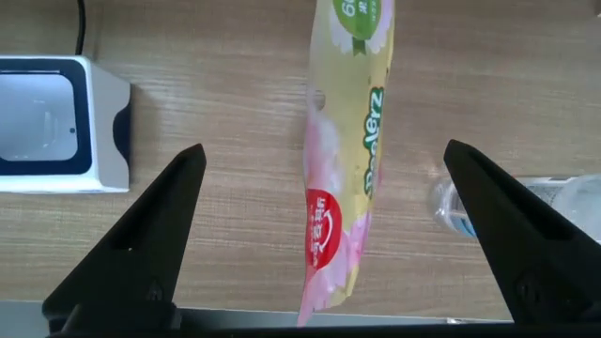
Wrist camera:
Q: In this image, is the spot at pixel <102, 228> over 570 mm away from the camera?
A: No
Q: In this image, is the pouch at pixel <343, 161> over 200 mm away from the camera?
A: No
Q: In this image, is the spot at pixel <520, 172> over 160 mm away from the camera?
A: Yes
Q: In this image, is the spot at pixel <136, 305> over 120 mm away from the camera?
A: No
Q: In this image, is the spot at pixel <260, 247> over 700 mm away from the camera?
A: No
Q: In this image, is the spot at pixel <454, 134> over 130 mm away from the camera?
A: Yes
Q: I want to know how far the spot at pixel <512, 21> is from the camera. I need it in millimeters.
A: 322 mm
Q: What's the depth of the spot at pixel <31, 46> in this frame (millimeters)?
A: 297 mm
